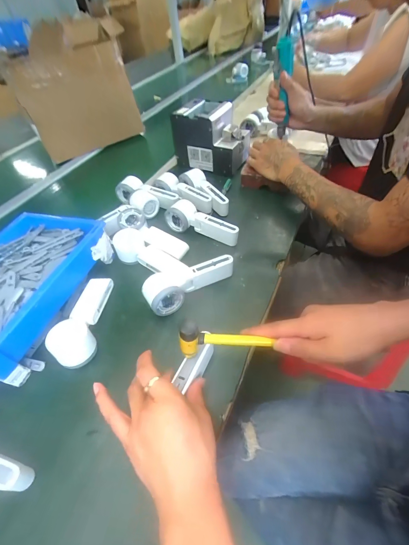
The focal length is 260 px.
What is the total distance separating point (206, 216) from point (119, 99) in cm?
72.7

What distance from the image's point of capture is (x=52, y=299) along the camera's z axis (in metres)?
0.45

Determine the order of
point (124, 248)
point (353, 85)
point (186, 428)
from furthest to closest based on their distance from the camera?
point (353, 85) > point (124, 248) > point (186, 428)

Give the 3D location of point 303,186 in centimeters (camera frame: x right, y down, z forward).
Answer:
(20.9, -18.2, 55.0)

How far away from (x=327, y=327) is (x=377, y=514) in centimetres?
27.1

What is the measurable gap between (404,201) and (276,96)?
0.42 m

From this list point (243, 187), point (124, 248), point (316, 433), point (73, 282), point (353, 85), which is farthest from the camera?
point (353, 85)

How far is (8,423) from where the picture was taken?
0.36 metres

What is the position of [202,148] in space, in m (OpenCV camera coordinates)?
(-0.006, -0.343, 0.722)

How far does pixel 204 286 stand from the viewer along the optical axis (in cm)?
47.5

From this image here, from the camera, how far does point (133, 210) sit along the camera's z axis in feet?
1.85

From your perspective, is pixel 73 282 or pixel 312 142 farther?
pixel 312 142

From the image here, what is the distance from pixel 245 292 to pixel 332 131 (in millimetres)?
556

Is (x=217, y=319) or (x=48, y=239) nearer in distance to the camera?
(x=217, y=319)

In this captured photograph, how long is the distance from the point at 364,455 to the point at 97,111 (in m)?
1.25

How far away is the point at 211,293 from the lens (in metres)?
0.48

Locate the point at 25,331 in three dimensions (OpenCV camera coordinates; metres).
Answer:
(-0.275, 0.091, 0.402)

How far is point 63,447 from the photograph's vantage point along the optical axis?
338 millimetres

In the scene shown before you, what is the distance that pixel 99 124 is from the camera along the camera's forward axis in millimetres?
1060

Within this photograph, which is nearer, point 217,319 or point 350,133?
point 217,319

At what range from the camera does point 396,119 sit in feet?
1.93

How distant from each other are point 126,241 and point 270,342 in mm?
352

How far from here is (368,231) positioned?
464mm
